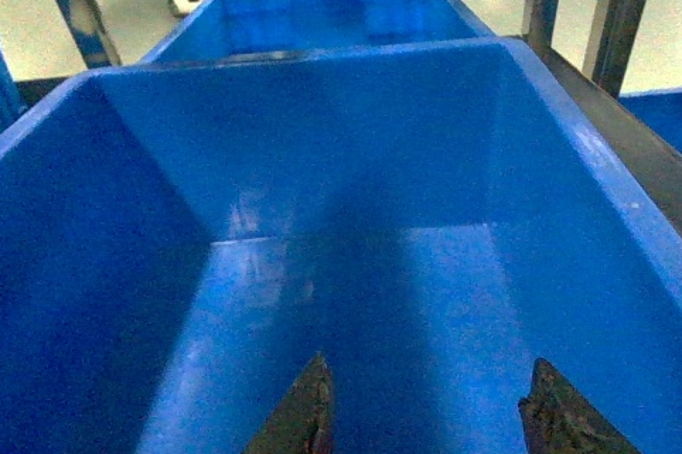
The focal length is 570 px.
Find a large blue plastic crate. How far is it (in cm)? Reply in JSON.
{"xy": [401, 9], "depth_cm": 83.0}
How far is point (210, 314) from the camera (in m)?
0.46
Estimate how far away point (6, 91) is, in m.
0.84
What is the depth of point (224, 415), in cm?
38.0
